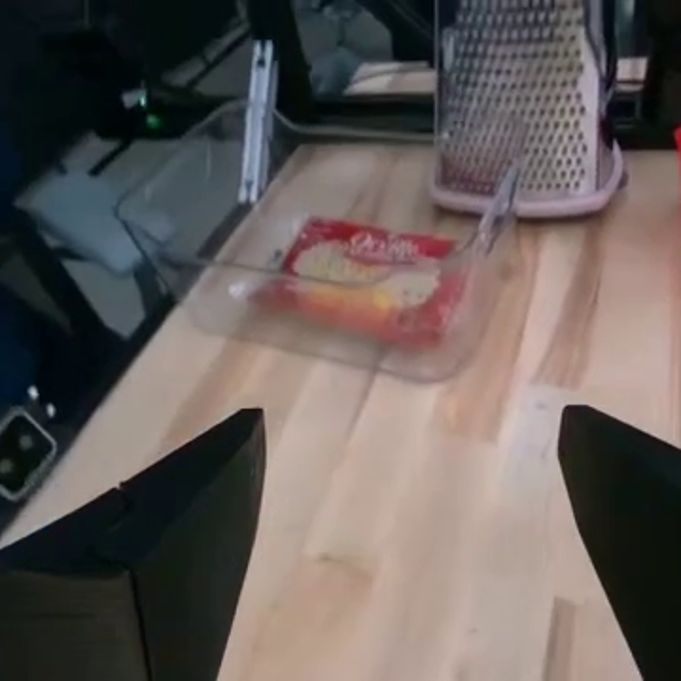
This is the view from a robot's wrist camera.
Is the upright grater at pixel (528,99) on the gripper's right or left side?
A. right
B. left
A.
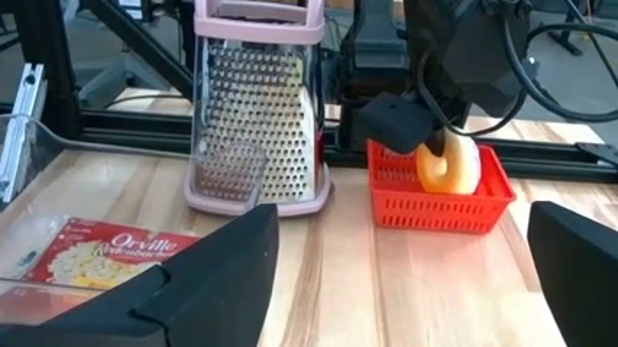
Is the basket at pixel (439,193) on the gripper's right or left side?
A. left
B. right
B.
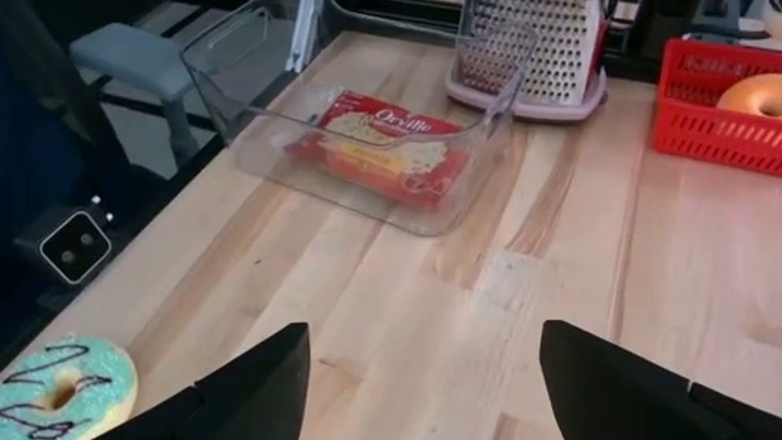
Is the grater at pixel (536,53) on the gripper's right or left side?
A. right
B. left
A.
